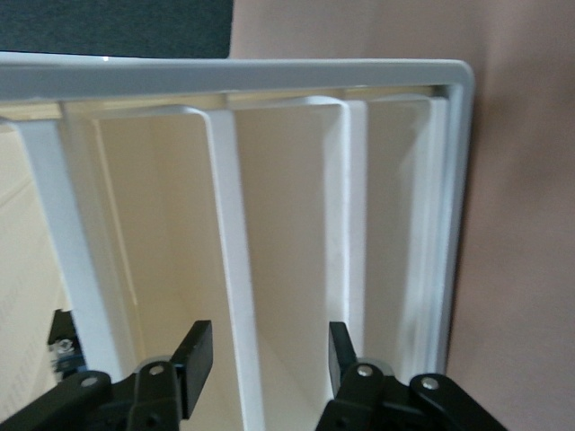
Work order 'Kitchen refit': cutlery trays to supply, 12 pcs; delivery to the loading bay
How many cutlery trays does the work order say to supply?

12 pcs

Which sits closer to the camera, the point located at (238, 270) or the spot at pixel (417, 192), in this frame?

the point located at (238, 270)

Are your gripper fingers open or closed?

They are open, with a gap between them.

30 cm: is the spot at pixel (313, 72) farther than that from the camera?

no

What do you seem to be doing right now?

I seem to be reaching with my gripper towards a divided tray.

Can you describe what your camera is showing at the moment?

I see a pale plastic tray with rounded corners, split into several long compartments by raised dividers. My black gripper fingers reach in from the bottom of the view. The tray is against a plain brownish-pink surface, with part of a dark, textured object in the top left corner.

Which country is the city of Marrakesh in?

Morocco

